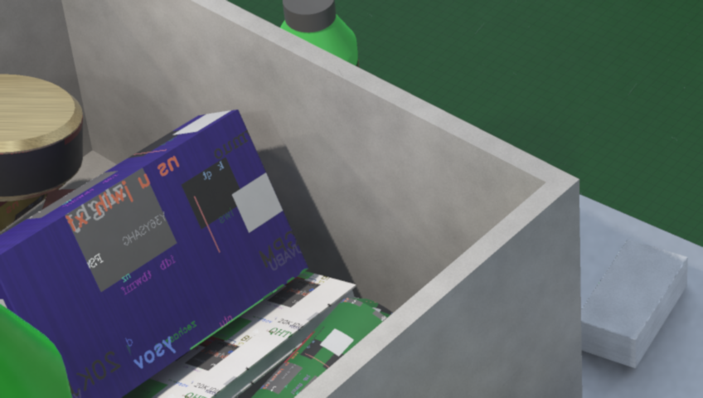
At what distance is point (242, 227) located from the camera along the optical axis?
3.839 feet

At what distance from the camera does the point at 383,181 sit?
116.7 cm

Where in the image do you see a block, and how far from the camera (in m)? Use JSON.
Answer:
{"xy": [632, 302], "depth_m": 1.212}

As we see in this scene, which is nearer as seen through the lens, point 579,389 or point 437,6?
point 579,389

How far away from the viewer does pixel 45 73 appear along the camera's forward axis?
4.303ft

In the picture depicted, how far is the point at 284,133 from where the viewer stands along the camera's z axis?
3.963ft

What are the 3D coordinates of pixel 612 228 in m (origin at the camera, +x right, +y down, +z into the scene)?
(0.150, 0.017, 1.289)

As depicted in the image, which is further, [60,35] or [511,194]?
[60,35]

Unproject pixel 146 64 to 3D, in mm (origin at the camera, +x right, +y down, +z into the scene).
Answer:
(-116, -76, 1269)

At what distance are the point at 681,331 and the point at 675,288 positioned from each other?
0.079 ft

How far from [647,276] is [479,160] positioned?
0.173 m

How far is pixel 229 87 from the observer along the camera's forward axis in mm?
1221

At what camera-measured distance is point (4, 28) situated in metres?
1.270

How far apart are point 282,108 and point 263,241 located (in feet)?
0.241

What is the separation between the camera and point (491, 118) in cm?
251.9

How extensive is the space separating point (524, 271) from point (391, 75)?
153.6 cm

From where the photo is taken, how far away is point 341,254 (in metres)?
1.237

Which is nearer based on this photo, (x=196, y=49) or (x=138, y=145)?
(x=196, y=49)
